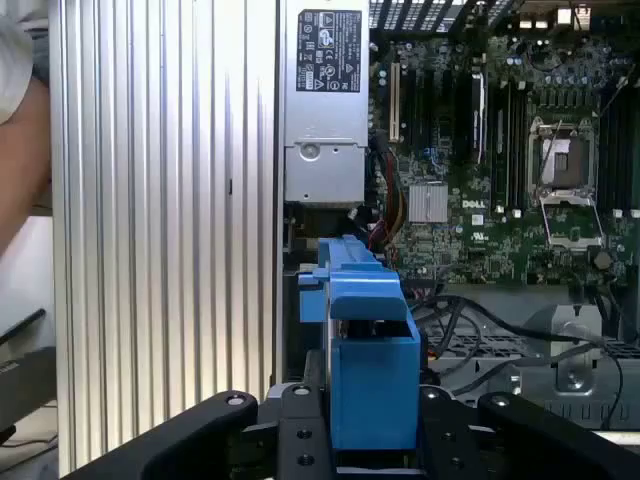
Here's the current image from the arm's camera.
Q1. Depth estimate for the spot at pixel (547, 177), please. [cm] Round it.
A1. 45 centimeters.

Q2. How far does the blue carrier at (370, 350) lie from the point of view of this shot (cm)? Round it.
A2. 11 centimeters.

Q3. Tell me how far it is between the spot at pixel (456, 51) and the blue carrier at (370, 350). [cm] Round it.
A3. 44 centimeters.

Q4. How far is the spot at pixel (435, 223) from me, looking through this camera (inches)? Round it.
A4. 18 inches.

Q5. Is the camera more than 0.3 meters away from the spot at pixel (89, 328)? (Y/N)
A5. Y.

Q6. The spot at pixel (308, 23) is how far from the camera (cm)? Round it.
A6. 31 centimeters.

